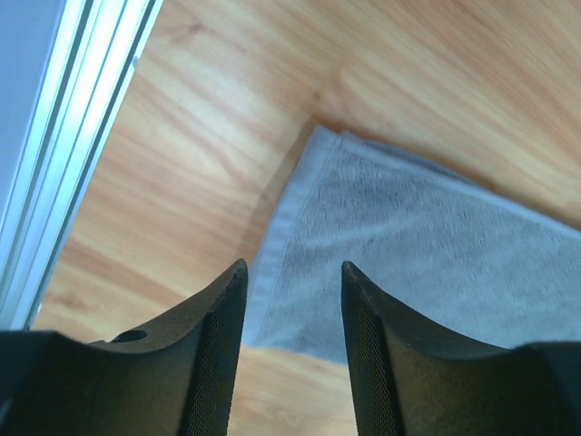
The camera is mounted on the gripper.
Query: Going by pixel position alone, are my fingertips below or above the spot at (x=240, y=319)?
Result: above
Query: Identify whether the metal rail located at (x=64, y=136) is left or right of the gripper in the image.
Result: left
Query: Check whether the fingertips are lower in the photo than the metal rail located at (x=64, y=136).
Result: yes
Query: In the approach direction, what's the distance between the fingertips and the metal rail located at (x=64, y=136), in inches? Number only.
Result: 3.4
